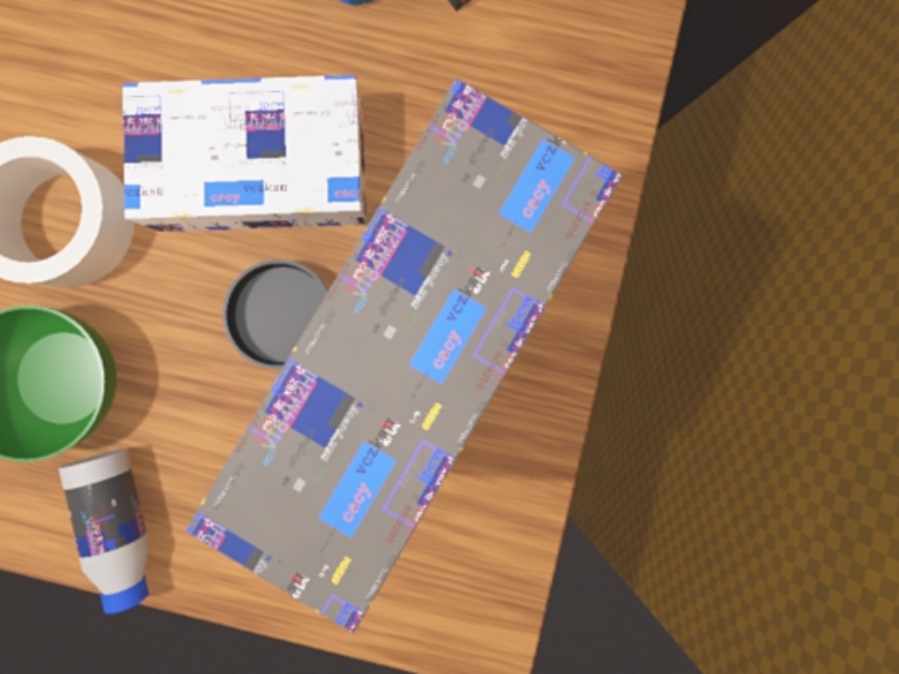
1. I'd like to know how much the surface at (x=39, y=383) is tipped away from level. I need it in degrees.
0 deg.
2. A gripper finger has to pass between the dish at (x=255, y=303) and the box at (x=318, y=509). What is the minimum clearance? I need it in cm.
1.7 centimeters.
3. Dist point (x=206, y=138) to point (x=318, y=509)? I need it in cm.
29.0 centimeters.
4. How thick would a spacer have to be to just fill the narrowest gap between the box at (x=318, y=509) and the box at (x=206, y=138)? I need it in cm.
3.9 centimeters.
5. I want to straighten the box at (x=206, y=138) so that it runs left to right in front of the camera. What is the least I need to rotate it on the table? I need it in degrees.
2 deg.
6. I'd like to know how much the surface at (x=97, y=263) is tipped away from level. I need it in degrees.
90 deg.
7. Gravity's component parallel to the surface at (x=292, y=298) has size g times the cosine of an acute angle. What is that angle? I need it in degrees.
90 deg.
